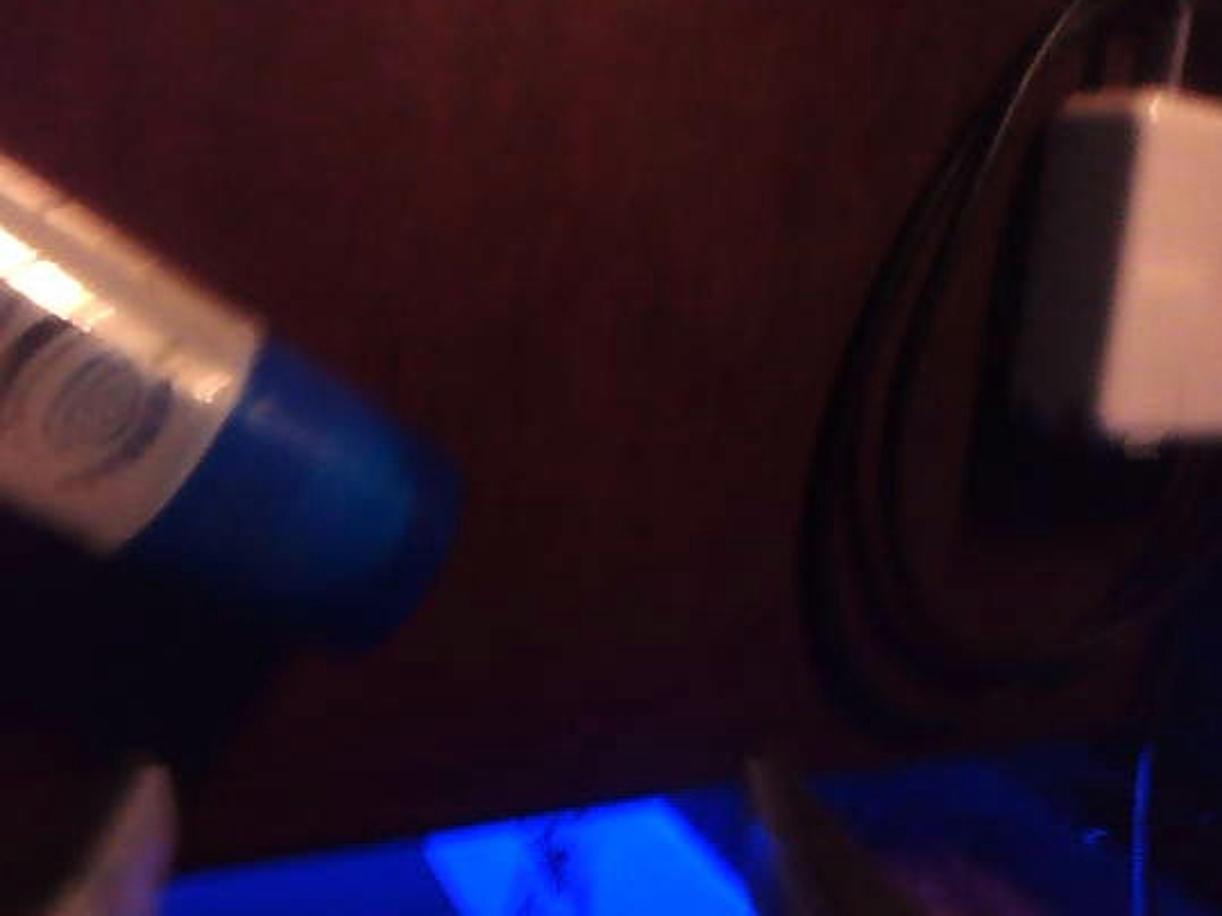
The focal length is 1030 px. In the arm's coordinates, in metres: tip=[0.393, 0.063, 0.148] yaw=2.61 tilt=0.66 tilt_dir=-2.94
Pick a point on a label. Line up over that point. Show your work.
Label: pixel (7, 338)
Where the gripper would land: (295, 581)
Error right in the image ≈ -0.035 m
Error up in the image ≈ 0.035 m
Image right, in the arm's axes = (cos(yaw), sin(yaw)) = (cos(2.61), sin(2.61)) = (-0.862, 0.507)
Image up, in the arm's axes = (-sin(yaw), cos(yaw)) = (-0.507, -0.862)
Move = error right · image right + error up · image up = -0.035 · (-0.862, 0.507) + 0.035 · (-0.507, -0.862) = (0.012, -0.048) m
Goal = tip + move = (0.393, 0.063) + (0.012, -0.048) = (0.405, 0.015) m
Length of the move = √(0.012² + (-0.048)²) = 0.049 m
Already lined up (within 0.02 m)? 0.049 ≥ 0.02, so no
